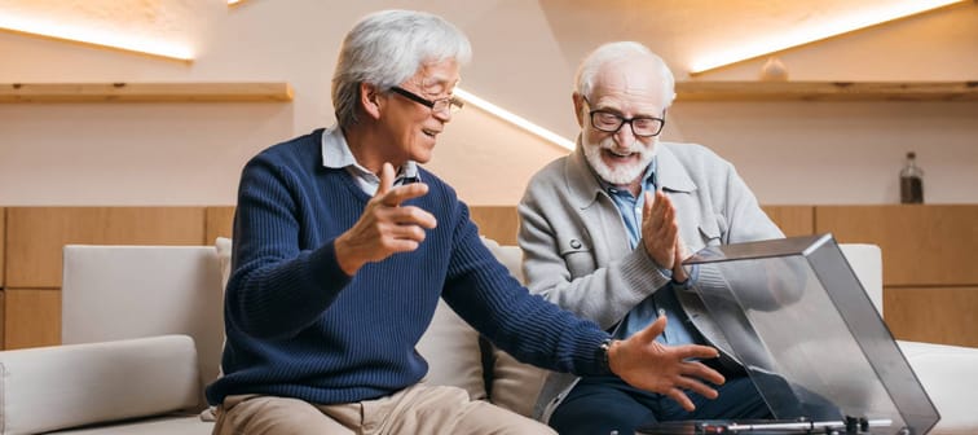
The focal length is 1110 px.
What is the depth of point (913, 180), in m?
4.863
